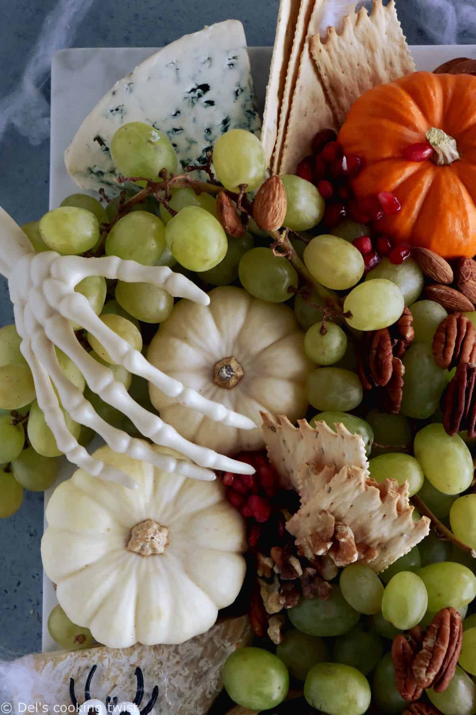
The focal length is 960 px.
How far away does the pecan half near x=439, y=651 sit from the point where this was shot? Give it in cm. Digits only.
38
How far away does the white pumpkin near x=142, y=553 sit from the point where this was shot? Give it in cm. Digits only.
41
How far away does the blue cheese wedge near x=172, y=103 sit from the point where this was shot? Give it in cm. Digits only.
46
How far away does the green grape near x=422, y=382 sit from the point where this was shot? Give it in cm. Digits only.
41
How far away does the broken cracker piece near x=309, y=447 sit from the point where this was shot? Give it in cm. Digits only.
40
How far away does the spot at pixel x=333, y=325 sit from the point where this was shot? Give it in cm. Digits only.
41
